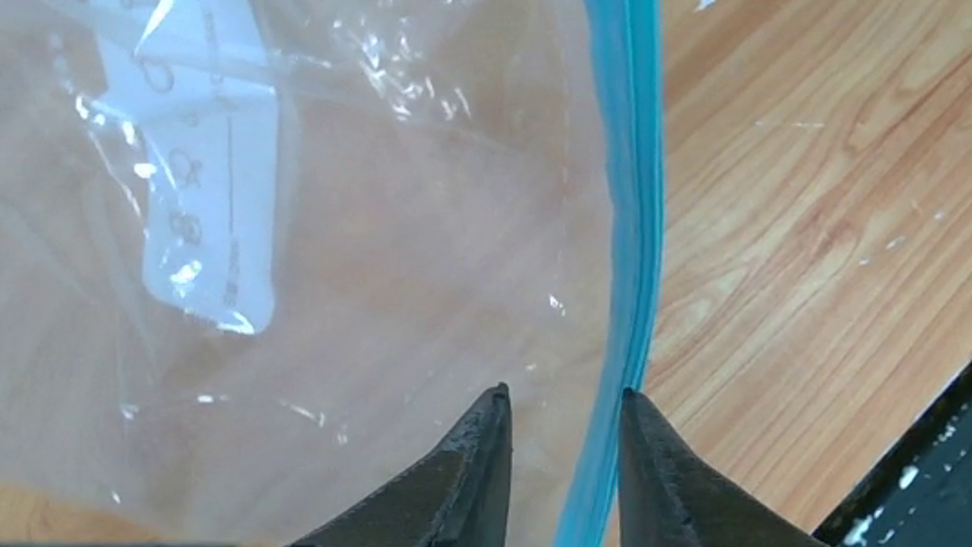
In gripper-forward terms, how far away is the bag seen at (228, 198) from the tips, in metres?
0.089 metres.

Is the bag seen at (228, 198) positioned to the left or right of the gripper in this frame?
Left.

